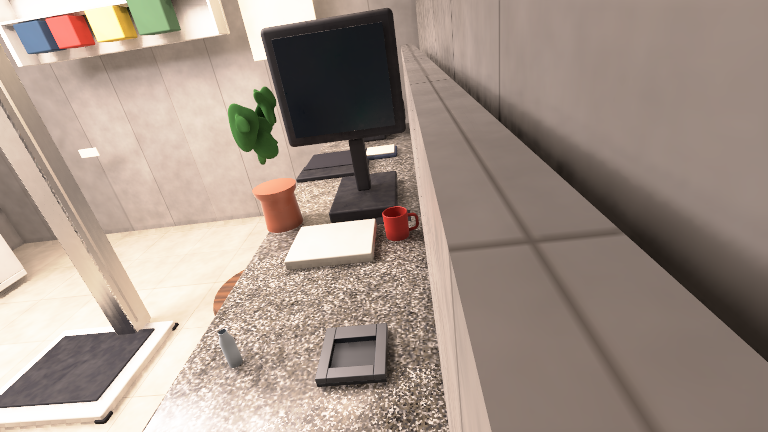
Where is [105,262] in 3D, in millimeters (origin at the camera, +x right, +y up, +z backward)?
(-1646, -275, -2173)

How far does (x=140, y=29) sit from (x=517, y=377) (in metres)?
3.39

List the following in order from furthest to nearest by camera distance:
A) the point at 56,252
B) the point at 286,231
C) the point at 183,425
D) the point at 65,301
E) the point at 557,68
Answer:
the point at 56,252, the point at 65,301, the point at 286,231, the point at 183,425, the point at 557,68

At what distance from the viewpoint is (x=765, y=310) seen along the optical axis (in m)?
0.19

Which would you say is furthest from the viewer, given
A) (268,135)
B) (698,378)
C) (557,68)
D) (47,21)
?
(47,21)

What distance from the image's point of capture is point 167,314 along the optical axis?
2.59 m

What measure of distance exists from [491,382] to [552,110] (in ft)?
1.34

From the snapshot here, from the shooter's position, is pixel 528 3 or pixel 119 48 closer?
pixel 528 3

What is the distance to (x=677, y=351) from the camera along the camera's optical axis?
111mm

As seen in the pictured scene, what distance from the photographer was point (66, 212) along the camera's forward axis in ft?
6.46

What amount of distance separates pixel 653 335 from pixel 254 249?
133.32 inches

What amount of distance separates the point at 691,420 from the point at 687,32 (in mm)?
232

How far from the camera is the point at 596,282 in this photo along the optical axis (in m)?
0.14

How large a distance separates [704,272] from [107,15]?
3.52 m

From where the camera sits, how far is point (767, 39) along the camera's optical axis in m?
0.17

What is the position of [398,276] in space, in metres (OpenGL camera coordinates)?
(0.043, -0.179, -1.089)

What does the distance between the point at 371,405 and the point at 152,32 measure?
3.04 meters

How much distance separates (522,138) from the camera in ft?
1.86

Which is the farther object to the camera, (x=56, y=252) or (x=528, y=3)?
(x=56, y=252)

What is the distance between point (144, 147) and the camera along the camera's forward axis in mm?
3592

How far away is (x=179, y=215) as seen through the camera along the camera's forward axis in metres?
3.92

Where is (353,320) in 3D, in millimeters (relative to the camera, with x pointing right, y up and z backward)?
(-79, -269, -948)

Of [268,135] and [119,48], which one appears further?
[119,48]
